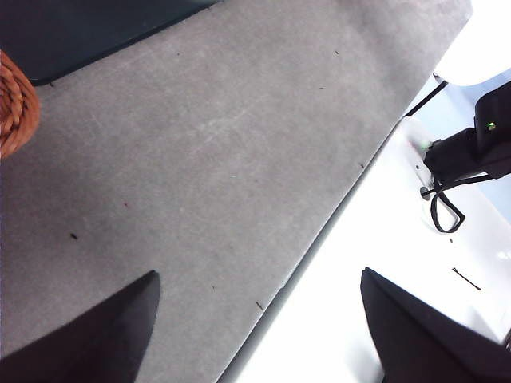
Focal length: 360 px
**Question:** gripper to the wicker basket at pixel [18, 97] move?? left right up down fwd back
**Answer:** Left by 14.3 cm, up by 4.8 cm and forward by 11.4 cm.

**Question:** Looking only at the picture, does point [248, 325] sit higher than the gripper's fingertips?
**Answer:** No.

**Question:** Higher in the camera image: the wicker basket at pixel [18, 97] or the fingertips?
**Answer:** The wicker basket at pixel [18, 97].

